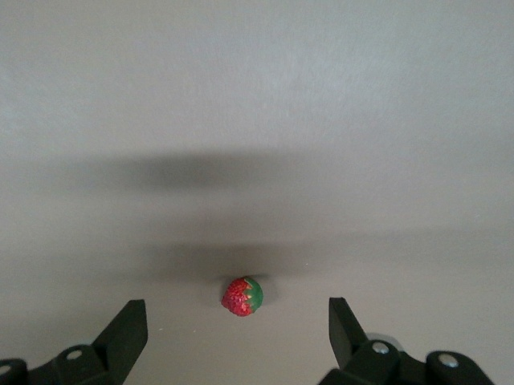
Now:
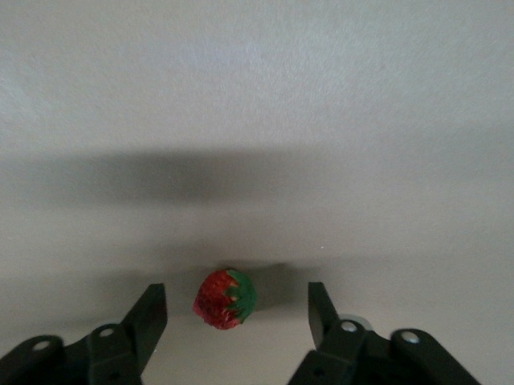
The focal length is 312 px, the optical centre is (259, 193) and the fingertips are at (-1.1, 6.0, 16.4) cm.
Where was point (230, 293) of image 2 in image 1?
[247, 293]
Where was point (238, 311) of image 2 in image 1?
[252, 304]
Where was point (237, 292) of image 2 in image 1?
[251, 292]
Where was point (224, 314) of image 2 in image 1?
[242, 307]
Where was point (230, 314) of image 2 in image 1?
[246, 306]
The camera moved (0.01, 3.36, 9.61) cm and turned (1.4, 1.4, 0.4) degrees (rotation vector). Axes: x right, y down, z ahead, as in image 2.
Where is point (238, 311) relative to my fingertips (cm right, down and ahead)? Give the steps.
In image 1: (252, 304)
Lens distortion: small
Without the rotation = (252, 304) rotated by (-1.4, -1.4, -0.4) degrees = (245, 313)
Disparity in x = 245 - 238 = 7 px, too small to triangulate
Estimated depth ≈ 15.8 cm
Right of the camera = (x - centre x) × depth / focal length = (238 - 259) × 15.8 / 312 = -1.1 cm
Down from the camera = (y - centre y) × depth / focal length = (311 - 193) × 15.8 / 312 = 6.0 cm
From the fingertips = (right, down, depth) - fingertips = (-1.1, 6.0, 15.8) - (-1.1, 6.0, 16.4) = (0.0, 0.0, -0.6) cm
Between the fingers? yes
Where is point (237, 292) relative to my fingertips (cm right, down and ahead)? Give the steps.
In image 1: (251, 292)
Lens distortion: small
Without the rotation = (251, 292) rotated by (-1.4, -1.4, -0.4) degrees = (244, 301)
Disparity in y = 301 - 292 = 9 px, too small to triangulate
Estimated depth ≈ 15.9 cm
Right of the camera = (x - centre x) × depth / focal length = (237 - 259) × 15.9 / 312 = -1.1 cm
Down from the camera = (y - centre y) × depth / focal length = (292 - 193) × 15.9 / 312 = 5.0 cm
From the fingertips = (right, down, depth) - fingertips = (-1.1, 5.0, 15.9) - (-1.1, 6.0, 16.4) = (0.0, -1.0, -0.5) cm
Between the fingers? yes
